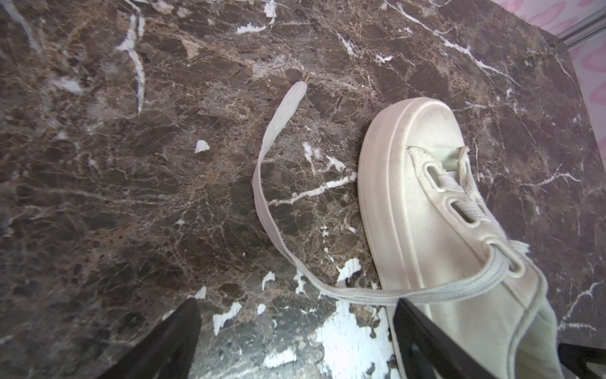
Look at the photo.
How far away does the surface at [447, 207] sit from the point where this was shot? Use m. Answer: 0.154 meters.
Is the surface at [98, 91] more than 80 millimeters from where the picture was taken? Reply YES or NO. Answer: YES.
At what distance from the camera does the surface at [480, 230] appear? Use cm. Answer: 14.0 centimeters.
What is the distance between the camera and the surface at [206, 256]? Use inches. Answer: 5.6 inches.
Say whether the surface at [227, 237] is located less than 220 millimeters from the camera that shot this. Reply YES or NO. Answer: YES.
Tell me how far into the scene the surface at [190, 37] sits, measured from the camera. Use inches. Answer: 6.6 inches.
